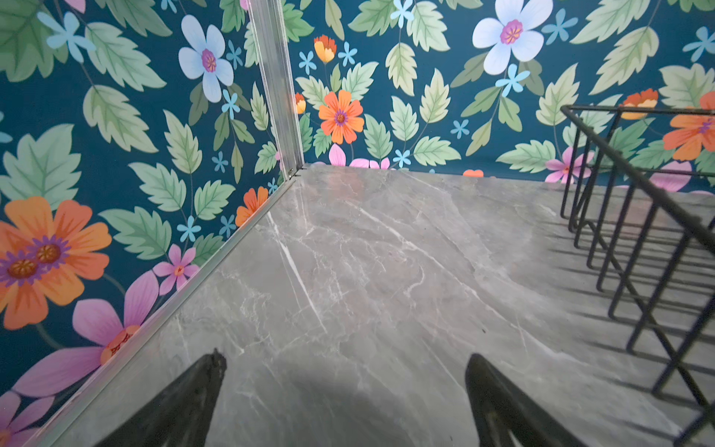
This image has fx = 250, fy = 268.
- Which one is more distant from the lens: the surface at x=125, y=315 or the surface at x=205, y=57?
- The surface at x=205, y=57
- Let me know the depth of the surface at x=322, y=408. In cm, please. Round it.
- 17 centimetres
- What's the additional depth of the surface at x=466, y=158 compared with the surface at x=410, y=341, in cm? Round it.
- 23 centimetres
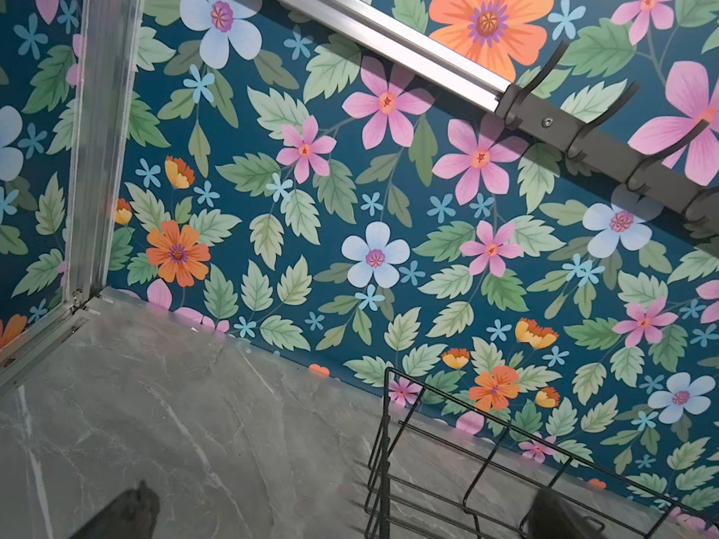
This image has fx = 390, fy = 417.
- Which one is more distant from the lens: the surface at x=601, y=276 or the surface at x=634, y=446?
- The surface at x=634, y=446
- Let me know the depth of the surface at x=685, y=474. In cm, please. Round it.
- 65 centimetres
